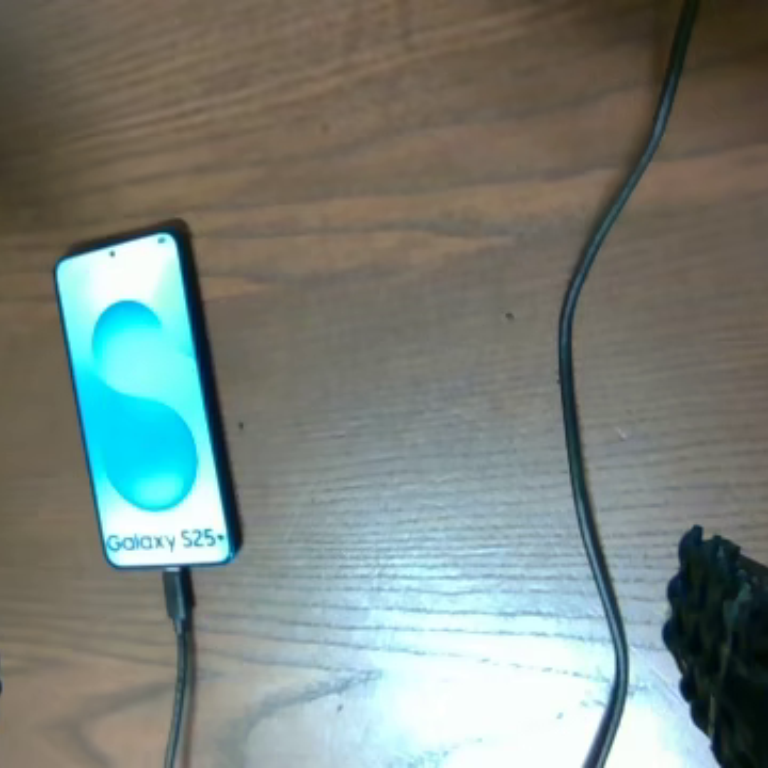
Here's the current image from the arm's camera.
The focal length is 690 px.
How big is the sideways gap from the hand to the phone @ (x=129, y=297), and which way?
Answer: Left: 0.085 m.
Distance the end effector must still advance to draw even with the phone @ (x=129, y=297)?
Answer: About 0.241 m.
